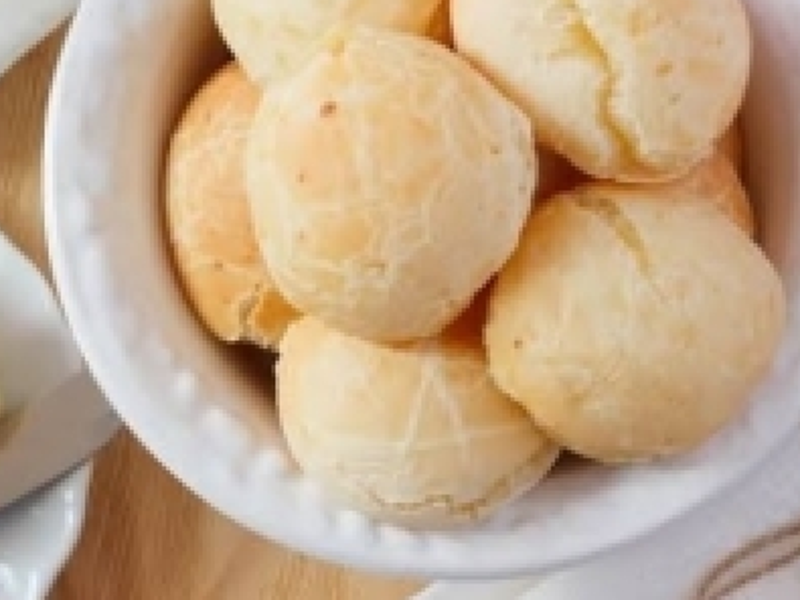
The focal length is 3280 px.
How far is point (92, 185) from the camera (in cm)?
62.9
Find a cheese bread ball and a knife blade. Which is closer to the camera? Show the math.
Cheese bread ball: at (387, 183), depth ≈ 58.1 cm
Knife blade: at (5, 467), depth ≈ 69.2 cm
Compare the depths: 58.1 < 69.2
Closer to the camera: cheese bread ball
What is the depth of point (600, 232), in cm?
59.6
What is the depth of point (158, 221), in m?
0.643
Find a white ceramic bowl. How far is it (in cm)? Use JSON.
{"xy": [179, 45], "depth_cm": 64.8}
